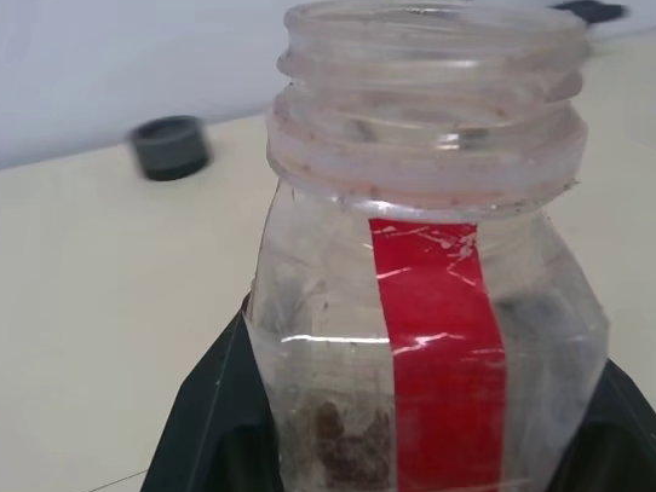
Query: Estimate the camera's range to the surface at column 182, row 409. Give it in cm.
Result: 6.5 cm
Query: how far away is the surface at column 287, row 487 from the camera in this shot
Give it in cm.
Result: 6.8 cm
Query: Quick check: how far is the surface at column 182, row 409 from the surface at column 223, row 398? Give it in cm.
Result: 0.6 cm
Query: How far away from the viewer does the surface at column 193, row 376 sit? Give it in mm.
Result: 69 mm
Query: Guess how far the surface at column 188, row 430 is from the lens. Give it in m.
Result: 0.062 m
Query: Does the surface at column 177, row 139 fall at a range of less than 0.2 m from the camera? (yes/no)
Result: No
